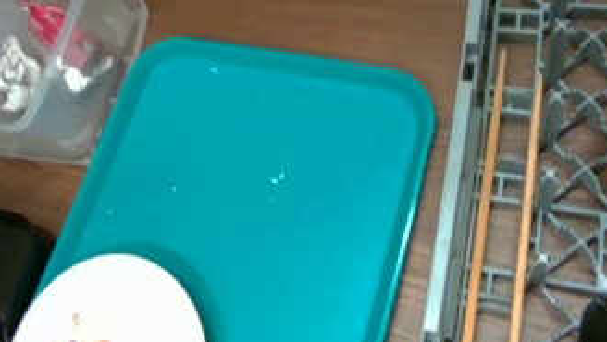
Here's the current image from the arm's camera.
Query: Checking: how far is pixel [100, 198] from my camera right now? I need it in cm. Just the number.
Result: 56.4
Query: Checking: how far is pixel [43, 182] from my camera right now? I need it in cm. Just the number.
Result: 59.3
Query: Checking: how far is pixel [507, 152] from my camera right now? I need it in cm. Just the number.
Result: 46.3
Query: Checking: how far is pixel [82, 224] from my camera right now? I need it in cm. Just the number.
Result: 55.6
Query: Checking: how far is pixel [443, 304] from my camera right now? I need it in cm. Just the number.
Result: 36.5
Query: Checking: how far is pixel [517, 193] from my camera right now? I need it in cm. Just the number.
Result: 45.2
